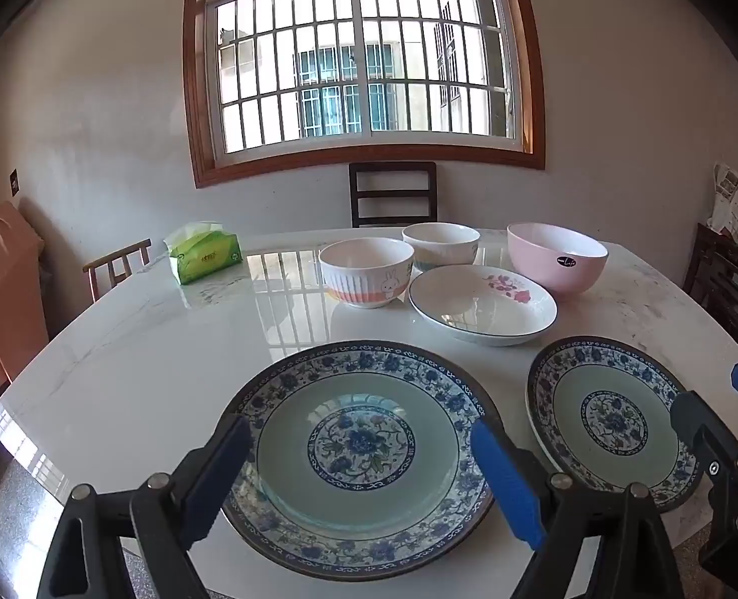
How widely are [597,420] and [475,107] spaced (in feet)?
4.800

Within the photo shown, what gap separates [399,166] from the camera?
1135 mm

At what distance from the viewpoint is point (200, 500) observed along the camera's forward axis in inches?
2.37

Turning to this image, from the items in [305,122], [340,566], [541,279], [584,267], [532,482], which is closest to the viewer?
[532,482]

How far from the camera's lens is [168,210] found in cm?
121.3

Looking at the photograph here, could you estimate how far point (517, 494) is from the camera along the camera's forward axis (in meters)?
0.067

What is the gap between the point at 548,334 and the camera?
298mm

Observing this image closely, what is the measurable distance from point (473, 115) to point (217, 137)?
1206 millimetres

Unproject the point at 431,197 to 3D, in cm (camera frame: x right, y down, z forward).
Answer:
(25.1, -41.4, 117.2)

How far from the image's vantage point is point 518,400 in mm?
222

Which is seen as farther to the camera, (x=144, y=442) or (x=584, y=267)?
(x=584, y=267)

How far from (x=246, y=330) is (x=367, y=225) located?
3.159ft

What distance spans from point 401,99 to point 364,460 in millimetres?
1443

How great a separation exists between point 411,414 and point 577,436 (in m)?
0.133

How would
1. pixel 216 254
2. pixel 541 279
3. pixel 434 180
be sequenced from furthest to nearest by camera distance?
pixel 434 180 > pixel 216 254 > pixel 541 279

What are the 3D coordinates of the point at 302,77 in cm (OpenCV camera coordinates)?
(-29.8, -105.9, 114.9)

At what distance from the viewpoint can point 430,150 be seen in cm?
111.2

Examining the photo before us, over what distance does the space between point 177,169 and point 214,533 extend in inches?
58.24

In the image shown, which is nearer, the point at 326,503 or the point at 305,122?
the point at 326,503

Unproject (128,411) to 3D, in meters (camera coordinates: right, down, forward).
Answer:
(-0.238, 0.105, 0.219)

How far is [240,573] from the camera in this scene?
4.27 inches

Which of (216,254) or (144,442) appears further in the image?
(216,254)

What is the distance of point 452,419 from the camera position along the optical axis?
0.199 meters
